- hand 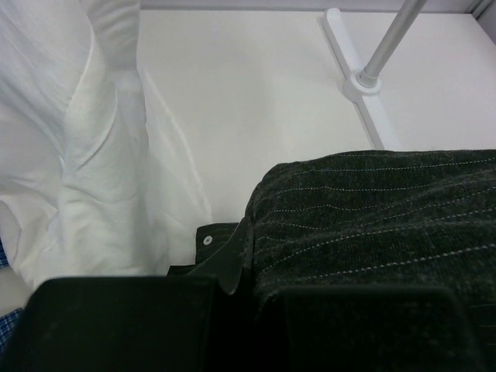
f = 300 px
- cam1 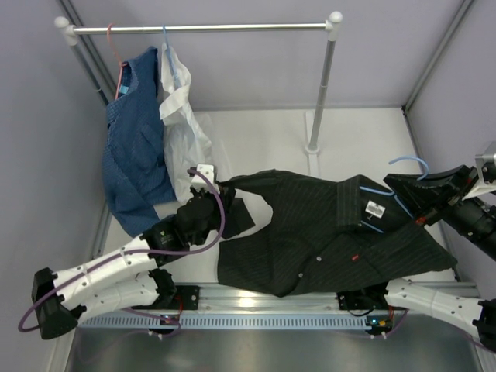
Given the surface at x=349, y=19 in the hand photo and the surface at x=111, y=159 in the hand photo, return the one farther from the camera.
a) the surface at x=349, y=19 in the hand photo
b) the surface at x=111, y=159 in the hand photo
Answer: a) the surface at x=349, y=19 in the hand photo
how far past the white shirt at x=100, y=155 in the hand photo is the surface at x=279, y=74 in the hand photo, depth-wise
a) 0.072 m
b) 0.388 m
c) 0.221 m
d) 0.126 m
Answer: b) 0.388 m
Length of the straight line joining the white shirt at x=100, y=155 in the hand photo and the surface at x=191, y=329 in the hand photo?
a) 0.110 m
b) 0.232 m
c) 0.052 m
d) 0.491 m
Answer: a) 0.110 m
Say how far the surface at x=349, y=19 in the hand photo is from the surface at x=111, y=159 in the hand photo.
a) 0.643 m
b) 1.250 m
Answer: a) 0.643 m
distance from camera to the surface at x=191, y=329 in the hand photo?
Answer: 0.032 m
